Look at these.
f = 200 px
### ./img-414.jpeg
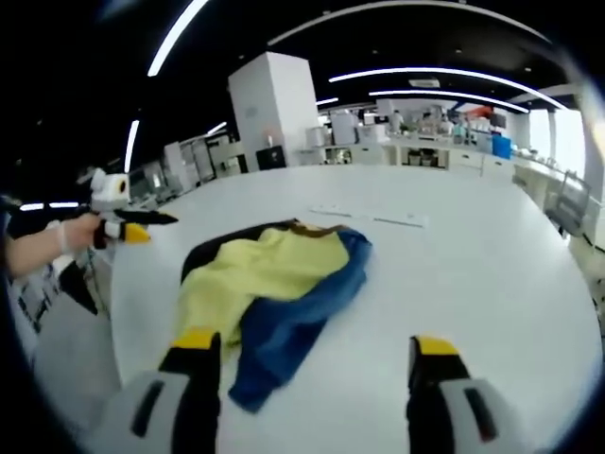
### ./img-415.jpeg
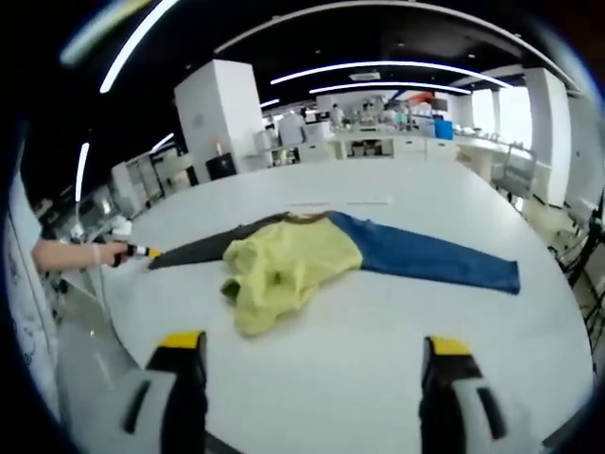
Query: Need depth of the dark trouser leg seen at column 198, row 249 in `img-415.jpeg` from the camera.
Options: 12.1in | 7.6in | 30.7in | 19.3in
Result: 19.3in
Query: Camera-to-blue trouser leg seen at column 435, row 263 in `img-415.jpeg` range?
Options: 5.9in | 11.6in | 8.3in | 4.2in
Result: 11.6in
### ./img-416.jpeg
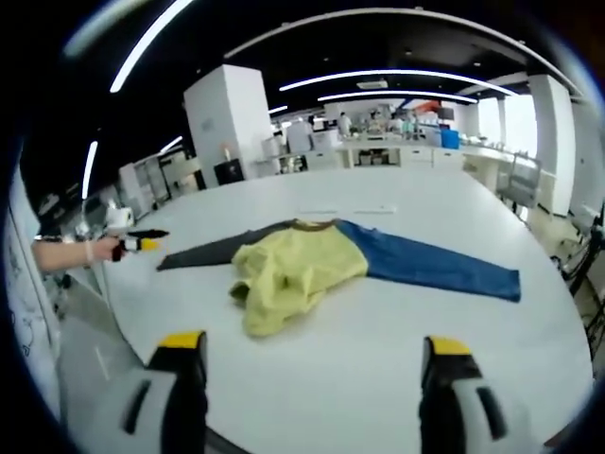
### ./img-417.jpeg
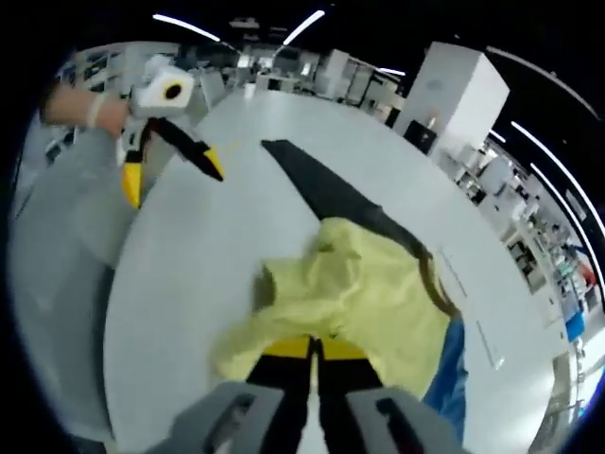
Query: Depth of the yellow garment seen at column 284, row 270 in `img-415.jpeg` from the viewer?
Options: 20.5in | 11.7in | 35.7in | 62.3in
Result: 11.7in
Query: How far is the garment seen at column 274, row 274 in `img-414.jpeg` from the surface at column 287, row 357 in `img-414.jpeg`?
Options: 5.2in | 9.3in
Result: 5.2in
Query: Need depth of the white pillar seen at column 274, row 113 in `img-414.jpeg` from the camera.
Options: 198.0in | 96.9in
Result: 96.9in
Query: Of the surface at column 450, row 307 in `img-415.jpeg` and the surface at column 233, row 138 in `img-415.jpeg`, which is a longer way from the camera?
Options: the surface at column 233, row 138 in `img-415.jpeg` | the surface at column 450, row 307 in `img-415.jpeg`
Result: the surface at column 233, row 138 in `img-415.jpeg`
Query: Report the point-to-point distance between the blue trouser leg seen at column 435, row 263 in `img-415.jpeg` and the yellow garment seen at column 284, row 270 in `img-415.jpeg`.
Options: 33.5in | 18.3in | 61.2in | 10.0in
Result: 10.0in
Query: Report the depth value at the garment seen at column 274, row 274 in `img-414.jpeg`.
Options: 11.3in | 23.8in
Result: 11.3in
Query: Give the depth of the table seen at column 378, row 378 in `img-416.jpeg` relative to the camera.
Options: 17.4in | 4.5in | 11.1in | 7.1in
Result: 7.1in
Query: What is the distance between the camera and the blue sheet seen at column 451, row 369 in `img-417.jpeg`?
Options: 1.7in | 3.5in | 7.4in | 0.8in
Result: 7.4in
